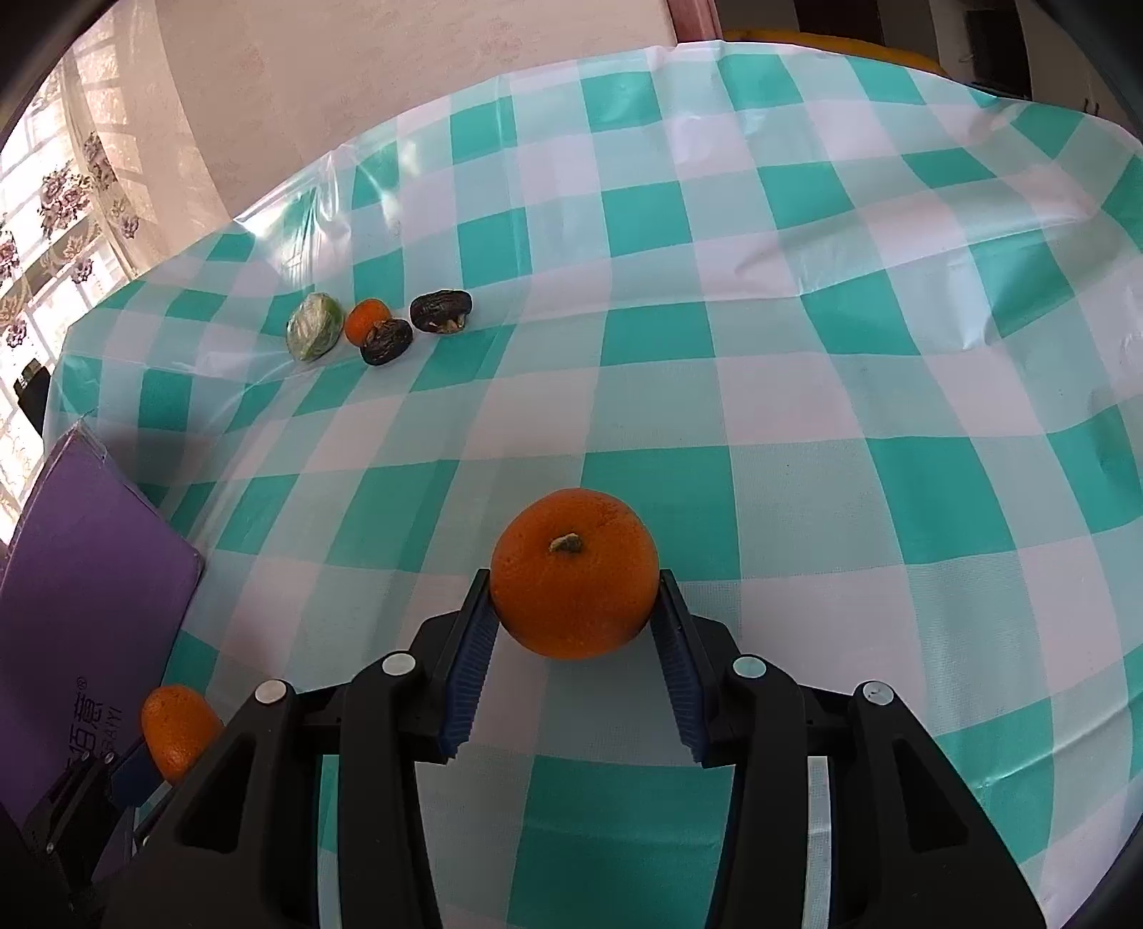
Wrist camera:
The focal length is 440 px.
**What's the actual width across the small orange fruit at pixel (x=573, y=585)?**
Approximately 41 millimeters.

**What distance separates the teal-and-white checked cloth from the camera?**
Depth: 204 millimeters.

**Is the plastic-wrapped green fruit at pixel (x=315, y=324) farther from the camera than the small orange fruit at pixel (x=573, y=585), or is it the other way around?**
That's the plastic-wrapped green fruit.

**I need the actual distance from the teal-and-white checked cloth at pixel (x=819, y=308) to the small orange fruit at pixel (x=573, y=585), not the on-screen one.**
roughly 209 millimeters

